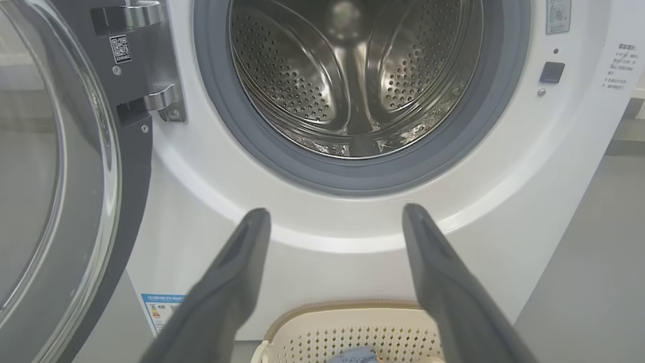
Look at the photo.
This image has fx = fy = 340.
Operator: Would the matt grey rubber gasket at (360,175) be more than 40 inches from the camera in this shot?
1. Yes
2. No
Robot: 2
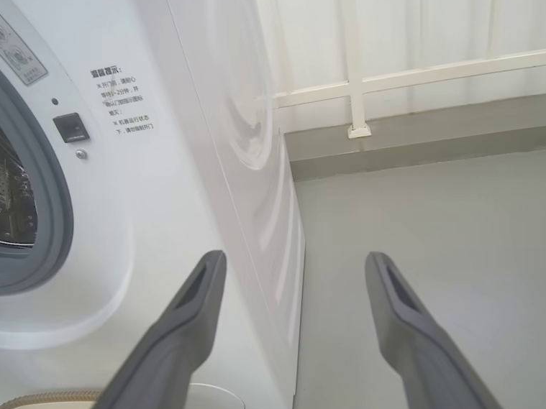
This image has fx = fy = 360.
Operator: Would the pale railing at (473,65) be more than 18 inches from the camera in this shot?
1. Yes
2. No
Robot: 1
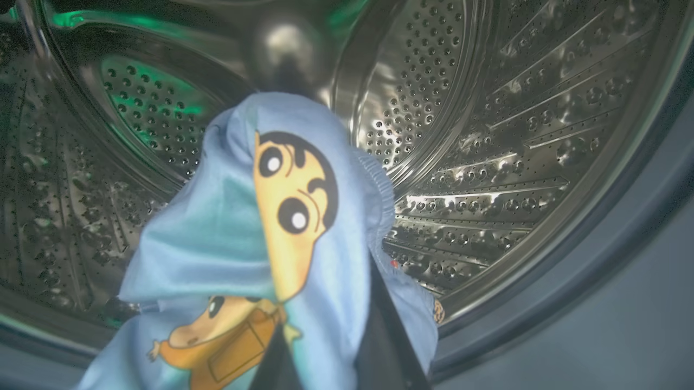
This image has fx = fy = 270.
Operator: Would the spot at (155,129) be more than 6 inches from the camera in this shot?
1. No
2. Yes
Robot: 2
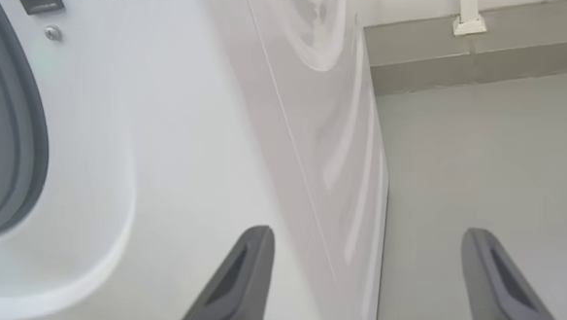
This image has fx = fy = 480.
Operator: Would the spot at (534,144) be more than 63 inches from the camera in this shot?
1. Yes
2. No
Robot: 2
